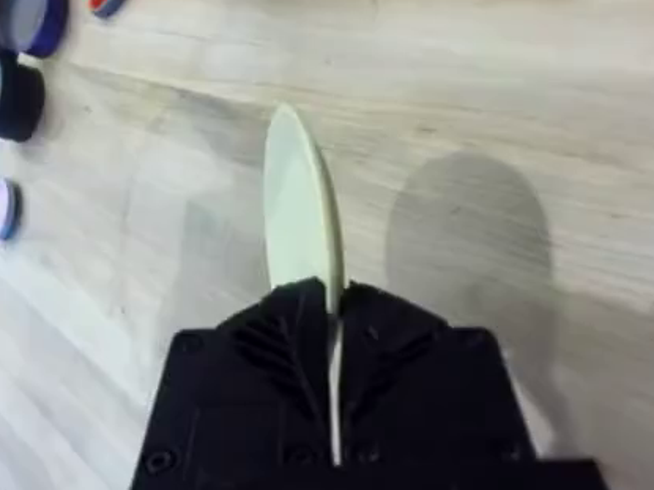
Q1. camera to the spot at (70, 445) distance pls
In centimetres, please.
A1. 57.2

Q2. The spot at (107, 369) — depth? In centimetres, please.
A2. 54.4

Q3. Depth reading at the spot at (610, 308)? In centimetres, please.
A3. 27.7

